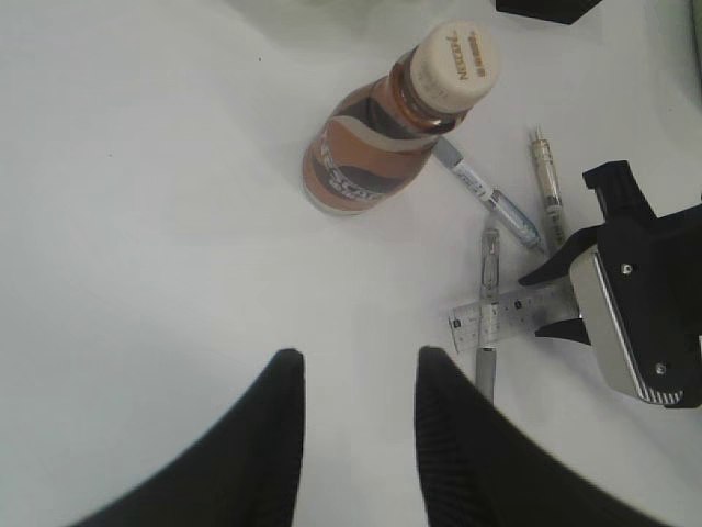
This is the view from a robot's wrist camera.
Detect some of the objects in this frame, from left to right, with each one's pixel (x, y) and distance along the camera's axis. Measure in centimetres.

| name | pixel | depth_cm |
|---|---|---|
| brown bottle | [381, 136] | 25.1 |
| silver pen | [489, 269] | 38.7 |
| silver pen | [508, 213] | 39.2 |
| clear ruler | [522, 311] | 39.0 |
| silver pen | [546, 176] | 41.5 |

